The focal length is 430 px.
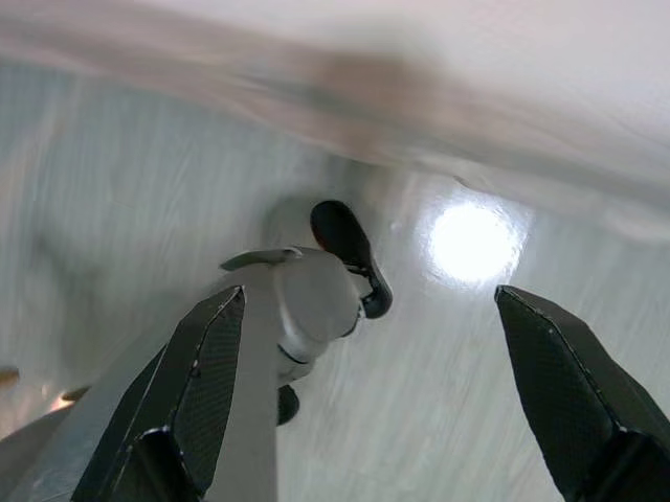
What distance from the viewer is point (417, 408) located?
26.68 inches

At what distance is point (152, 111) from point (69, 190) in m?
0.203

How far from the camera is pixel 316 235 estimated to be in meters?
0.626

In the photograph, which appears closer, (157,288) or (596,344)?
(596,344)

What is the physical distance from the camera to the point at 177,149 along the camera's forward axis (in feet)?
2.227

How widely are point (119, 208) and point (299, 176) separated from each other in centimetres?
31.3

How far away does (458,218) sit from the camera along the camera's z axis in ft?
2.058

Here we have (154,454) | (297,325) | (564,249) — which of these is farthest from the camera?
(564,249)

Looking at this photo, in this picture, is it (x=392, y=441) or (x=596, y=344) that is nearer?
(x=596, y=344)

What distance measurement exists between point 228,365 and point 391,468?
693 mm

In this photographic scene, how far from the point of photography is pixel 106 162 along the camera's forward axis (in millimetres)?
701

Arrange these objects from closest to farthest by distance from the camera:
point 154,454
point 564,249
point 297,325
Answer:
1. point 154,454
2. point 297,325
3. point 564,249

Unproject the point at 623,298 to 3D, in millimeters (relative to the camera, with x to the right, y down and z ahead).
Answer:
(417, 77, 611)

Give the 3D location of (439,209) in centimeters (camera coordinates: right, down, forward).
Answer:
(15.3, -5.4, 62.5)

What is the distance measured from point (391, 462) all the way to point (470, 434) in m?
0.137

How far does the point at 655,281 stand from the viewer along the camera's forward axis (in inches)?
23.72

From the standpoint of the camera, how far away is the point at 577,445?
7.6cm

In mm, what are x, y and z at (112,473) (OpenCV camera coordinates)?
(-33, 34, 62)

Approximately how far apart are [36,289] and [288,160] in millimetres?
509

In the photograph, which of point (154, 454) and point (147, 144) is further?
point (147, 144)

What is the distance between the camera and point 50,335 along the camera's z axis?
0.748 m

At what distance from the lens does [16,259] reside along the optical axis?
2.422 feet

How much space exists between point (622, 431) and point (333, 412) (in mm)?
681
